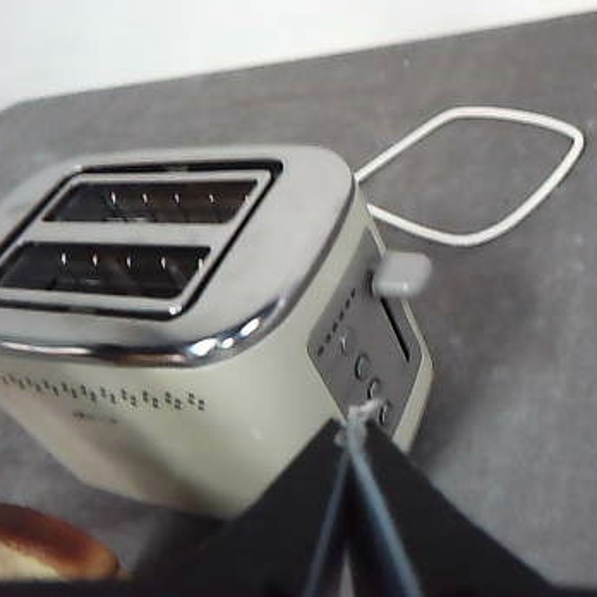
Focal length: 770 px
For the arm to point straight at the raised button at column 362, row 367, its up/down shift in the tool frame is 4 in down.
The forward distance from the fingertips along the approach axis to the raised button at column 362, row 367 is 9 in.
